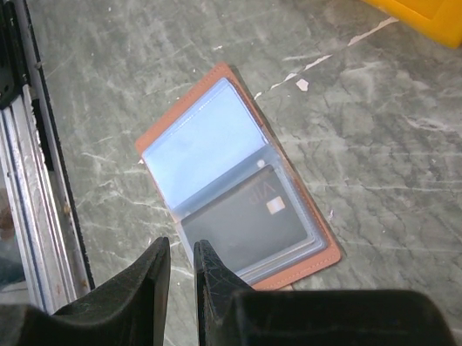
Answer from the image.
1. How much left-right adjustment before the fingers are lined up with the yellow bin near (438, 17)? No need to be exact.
11 cm to the right.
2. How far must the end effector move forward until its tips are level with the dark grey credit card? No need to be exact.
6 cm.
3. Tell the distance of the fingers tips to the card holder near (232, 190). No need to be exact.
10 cm.
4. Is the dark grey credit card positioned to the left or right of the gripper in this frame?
Right.
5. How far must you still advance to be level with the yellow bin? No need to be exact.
8 cm.
